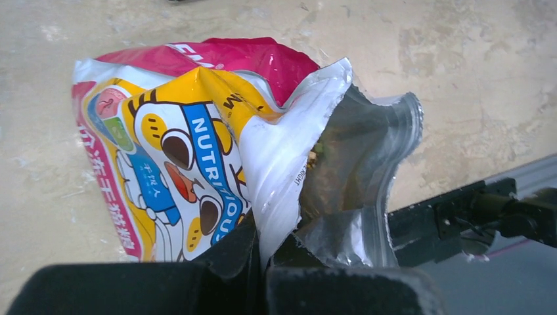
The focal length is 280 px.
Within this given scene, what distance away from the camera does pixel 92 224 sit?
0.354m

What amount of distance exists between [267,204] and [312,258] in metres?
0.026

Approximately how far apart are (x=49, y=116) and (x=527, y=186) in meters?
0.833

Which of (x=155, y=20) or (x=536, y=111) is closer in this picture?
(x=155, y=20)

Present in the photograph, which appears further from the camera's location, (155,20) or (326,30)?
(326,30)

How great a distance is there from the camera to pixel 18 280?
0.337 meters

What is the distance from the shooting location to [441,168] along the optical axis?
51.1 centimetres

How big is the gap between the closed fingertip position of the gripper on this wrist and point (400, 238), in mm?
422

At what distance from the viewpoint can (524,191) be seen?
0.579 metres

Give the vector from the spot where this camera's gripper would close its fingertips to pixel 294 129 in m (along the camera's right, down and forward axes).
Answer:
(0.012, -0.036, -0.042)

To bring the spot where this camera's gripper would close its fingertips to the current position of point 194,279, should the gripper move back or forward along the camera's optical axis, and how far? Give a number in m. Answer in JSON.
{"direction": "back", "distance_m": 0.114}

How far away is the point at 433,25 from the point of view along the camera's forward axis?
0.475 metres

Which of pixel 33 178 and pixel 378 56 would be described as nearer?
pixel 33 178

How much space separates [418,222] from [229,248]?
49.8cm

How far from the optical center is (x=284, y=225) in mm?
97

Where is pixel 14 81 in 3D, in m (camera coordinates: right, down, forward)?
(-0.304, -0.088, 0.316)

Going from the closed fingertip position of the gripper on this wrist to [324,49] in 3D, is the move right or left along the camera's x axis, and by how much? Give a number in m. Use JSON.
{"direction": "right", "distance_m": 0.070}

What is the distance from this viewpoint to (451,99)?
502mm

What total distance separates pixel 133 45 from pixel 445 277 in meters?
0.644

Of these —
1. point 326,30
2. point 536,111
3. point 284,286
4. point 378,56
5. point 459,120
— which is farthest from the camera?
point 536,111

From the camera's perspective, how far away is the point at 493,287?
0.574 meters

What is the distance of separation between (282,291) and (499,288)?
2.471 ft

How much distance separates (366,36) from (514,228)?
1.246 feet

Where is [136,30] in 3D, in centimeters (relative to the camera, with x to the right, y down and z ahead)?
(-18.1, -16.1, 34.7)

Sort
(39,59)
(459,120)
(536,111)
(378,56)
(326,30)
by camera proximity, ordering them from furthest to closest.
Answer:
(536,111)
(459,120)
(378,56)
(326,30)
(39,59)

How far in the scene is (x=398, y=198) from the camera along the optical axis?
49.1cm

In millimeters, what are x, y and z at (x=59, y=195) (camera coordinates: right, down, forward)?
(-273, 44, 340)
